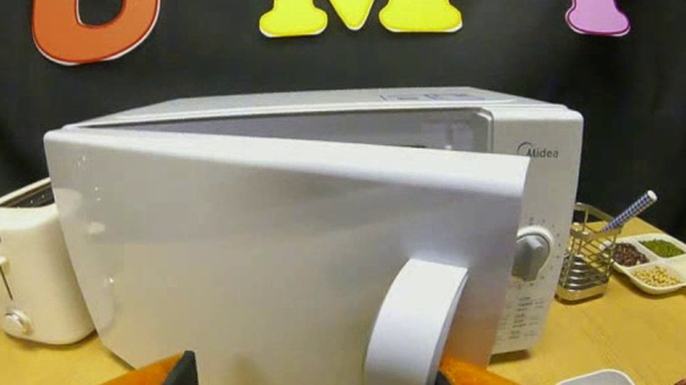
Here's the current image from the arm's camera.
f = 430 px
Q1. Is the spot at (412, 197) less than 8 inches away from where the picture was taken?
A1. Yes.

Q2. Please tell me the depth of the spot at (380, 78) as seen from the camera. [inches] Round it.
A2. 27 inches.

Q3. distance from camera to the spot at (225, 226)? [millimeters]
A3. 168 millimeters.

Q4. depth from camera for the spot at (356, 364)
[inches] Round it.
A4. 6 inches.

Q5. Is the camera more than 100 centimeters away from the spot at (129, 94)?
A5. No.

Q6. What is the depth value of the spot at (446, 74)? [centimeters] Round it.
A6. 68 centimeters.

